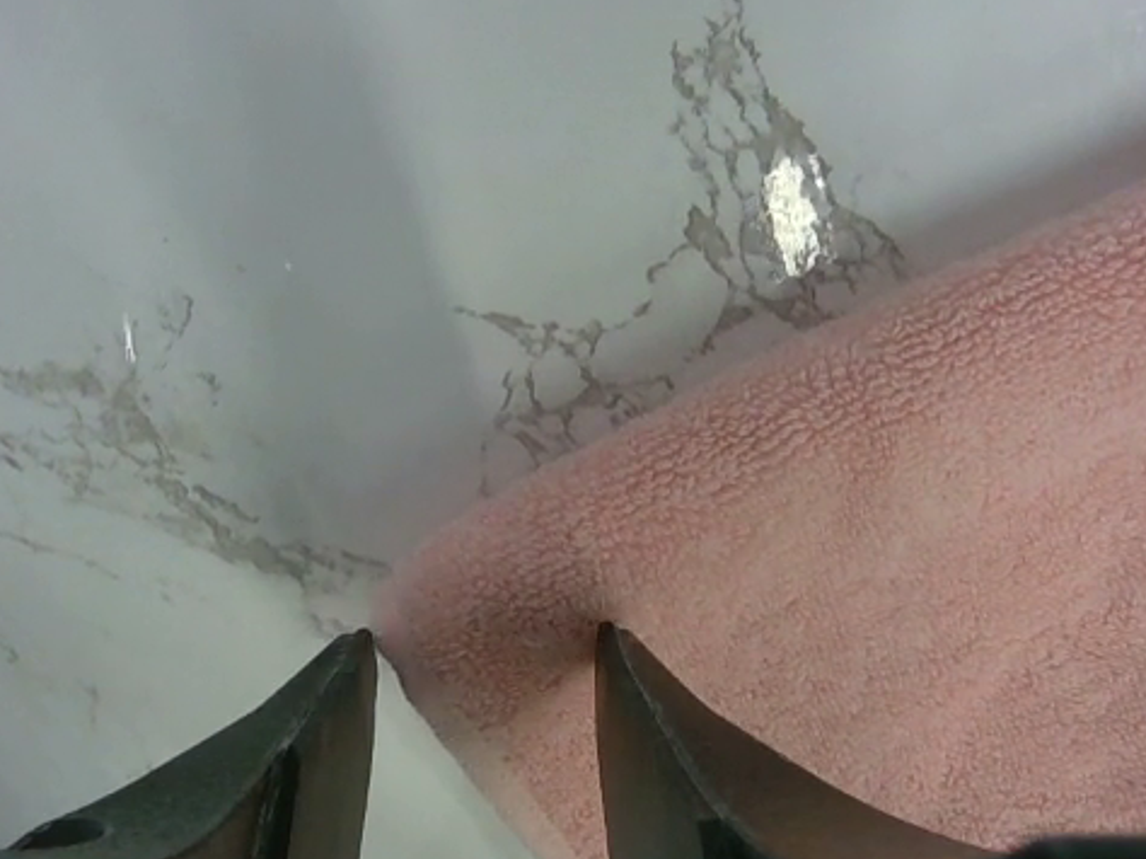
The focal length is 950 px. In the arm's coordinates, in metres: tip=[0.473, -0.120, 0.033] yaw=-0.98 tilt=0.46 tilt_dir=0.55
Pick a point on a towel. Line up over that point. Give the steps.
Towel: pixel (939, 545)
Going straight down, the gripper lands at: (481, 644)
Error right in the image ≈ 0.075 m
Error up in the image ≈ 0.013 m
Image right, in the arm's axes = (cos(yaw), sin(yaw)) = (cos(-0.98), sin(-0.98)) = (0.557, -0.830)
Image up, in the arm's axes = (-sin(yaw), cos(yaw)) = (0.830, 0.557)
Move = error right × image right + error up × image up = 0.075 × (0.557, -0.830) + 0.013 × (0.830, 0.557) = (0.053, -0.055) m
New position = tip + move = (0.473, -0.120) + (0.053, -0.055) = (0.526, -0.175) m
Distance to move = √(0.053² + (-0.055)²) = 0.076 m
Lined up before moving (within 0.02 m)? 0.076 ≥ 0.02, so no
